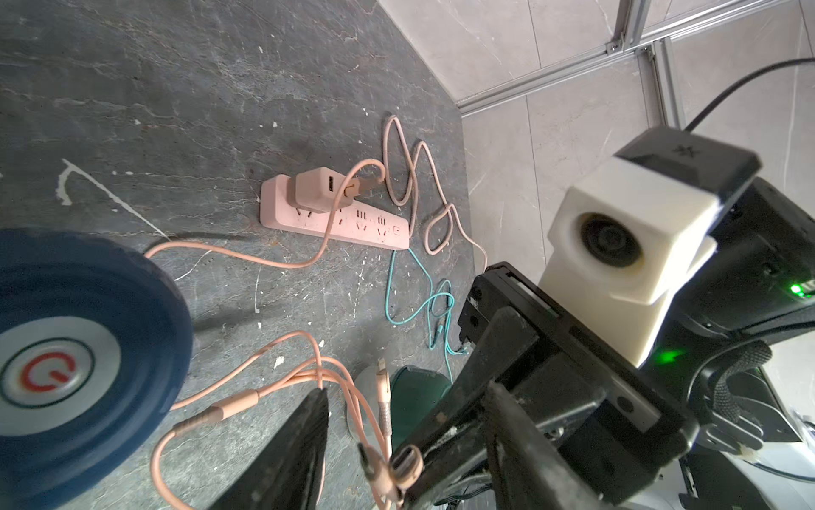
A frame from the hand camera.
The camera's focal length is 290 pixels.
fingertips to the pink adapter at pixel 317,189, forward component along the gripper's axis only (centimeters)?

approx. 16.8 centimeters

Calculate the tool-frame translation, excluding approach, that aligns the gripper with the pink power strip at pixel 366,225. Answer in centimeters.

left: 4.9 centimeters, down: 5.2 centimeters

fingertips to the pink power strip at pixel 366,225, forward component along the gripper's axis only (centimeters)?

approx. 26.1 centimeters

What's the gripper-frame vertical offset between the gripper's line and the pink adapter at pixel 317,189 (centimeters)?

up: 1.9 centimeters

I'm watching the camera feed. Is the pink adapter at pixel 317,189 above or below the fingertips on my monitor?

above

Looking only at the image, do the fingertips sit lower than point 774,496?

no

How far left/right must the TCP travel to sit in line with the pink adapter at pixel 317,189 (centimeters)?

left: 7.3 centimeters

